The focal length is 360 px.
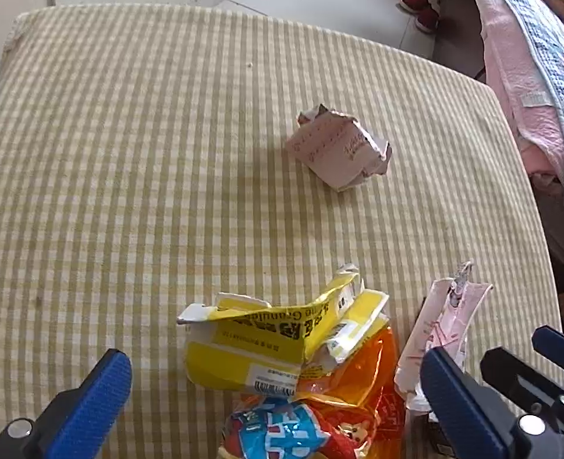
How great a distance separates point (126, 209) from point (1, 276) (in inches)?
3.64

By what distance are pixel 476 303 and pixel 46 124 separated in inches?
12.40

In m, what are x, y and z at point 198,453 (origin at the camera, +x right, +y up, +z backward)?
(-0.046, -0.122, -0.165)

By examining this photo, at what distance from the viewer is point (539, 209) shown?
1.467 ft

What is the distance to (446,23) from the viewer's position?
1.13m

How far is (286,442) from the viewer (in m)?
0.13

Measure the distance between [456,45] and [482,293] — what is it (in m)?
1.02

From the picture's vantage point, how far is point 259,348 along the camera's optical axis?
153mm

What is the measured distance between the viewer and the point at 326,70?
0.30 m

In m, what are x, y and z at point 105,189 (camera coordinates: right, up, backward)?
(-0.112, 0.027, -0.207)

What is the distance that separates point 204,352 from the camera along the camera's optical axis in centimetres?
15.7

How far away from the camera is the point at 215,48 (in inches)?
10.93

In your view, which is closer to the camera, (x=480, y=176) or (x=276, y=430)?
(x=276, y=430)

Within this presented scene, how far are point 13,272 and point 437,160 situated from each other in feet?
1.12

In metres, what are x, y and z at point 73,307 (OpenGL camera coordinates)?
(-0.119, -0.043, -0.176)

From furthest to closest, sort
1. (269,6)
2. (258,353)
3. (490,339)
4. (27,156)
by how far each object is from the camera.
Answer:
(269,6) > (490,339) > (27,156) > (258,353)

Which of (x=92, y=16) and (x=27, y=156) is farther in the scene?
(x=92, y=16)

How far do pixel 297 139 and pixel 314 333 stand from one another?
13.6cm

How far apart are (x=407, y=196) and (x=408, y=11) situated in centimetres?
146.5

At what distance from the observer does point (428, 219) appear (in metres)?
0.27

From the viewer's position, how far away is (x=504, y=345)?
24.9cm

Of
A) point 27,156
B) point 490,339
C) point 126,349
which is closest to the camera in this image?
point 126,349

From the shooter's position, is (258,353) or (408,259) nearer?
(258,353)
